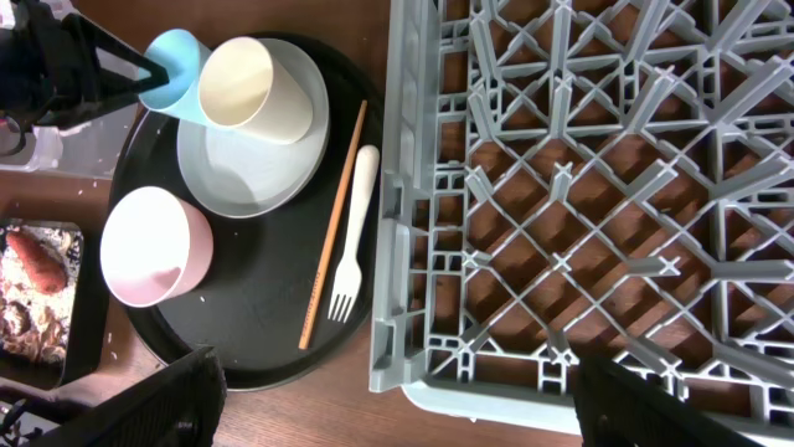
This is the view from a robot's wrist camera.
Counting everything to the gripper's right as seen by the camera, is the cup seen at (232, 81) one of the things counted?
No
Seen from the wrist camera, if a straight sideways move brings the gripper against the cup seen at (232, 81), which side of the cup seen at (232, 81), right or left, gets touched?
Right
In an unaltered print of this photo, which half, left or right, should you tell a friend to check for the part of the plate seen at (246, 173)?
Left
